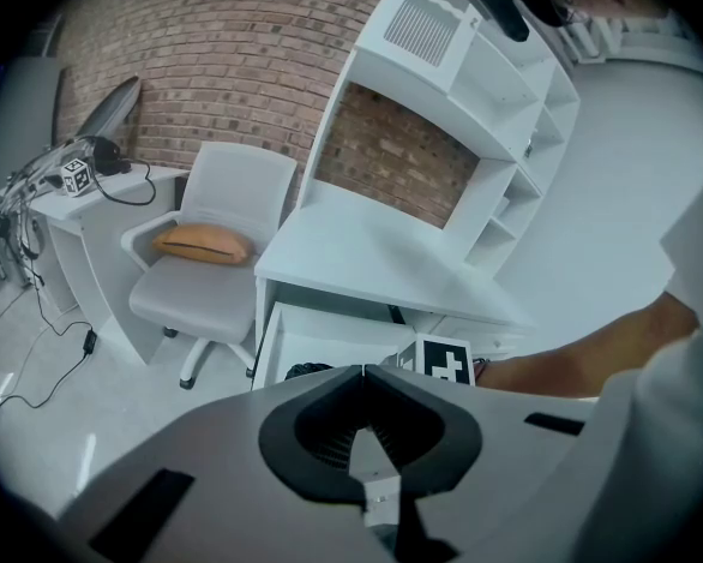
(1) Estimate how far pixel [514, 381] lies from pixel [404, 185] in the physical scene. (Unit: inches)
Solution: roughly 34.7 in
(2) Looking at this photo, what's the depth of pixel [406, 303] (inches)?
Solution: roughly 12.6 in
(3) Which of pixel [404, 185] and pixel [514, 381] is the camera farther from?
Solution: pixel [404, 185]
